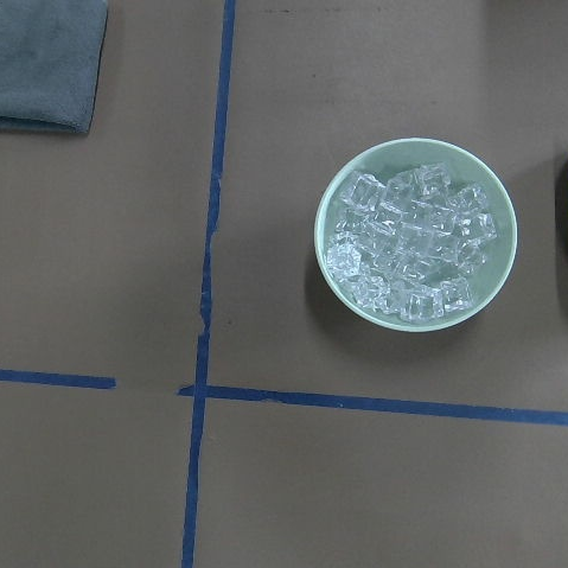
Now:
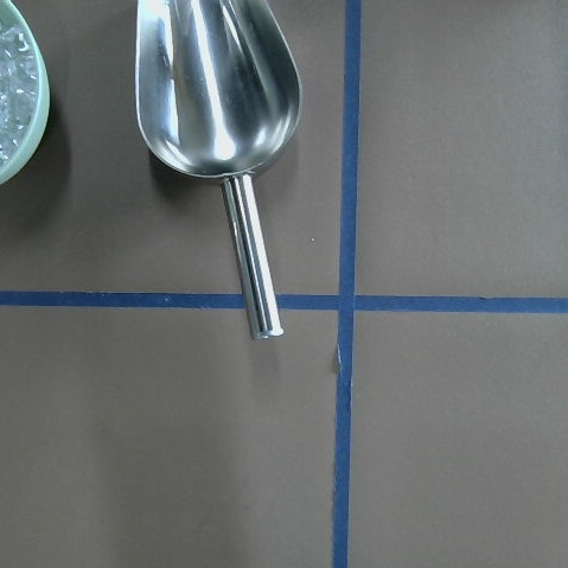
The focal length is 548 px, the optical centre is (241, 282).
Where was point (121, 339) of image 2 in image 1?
[529, 453]
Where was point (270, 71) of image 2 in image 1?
out of view
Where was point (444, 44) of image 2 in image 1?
out of view
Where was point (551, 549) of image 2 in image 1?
out of view
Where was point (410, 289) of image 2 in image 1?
out of view
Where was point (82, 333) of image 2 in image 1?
[492, 445]
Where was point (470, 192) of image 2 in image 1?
out of view
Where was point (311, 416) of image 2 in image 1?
out of view
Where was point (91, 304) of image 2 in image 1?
[501, 419]
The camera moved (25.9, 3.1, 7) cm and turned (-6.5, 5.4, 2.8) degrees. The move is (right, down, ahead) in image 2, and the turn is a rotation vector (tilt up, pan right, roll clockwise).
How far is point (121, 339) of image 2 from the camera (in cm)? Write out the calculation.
Same point in image 1: (529, 453)
Lens distortion: small
Without the rotation = (529, 453) rotated by (6.5, -5.4, -2.8) degrees = (465, 369)
Shift in x = 465 − 121 = 344 px
Pixels from centre = 465 − 241 = 224 px
Depth = (focal length × move right − pixels from centre × move ahead) / shift = (548 × 25.9 − 224 × 7) / 344 = (14193.2 − 1568) / 344 = 12625.2 / 344 = 36.7 cm
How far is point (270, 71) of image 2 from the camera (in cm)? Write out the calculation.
Same point in image 1: out of view, so can't triangulate
Depth by eye ≈ 32.4 cm
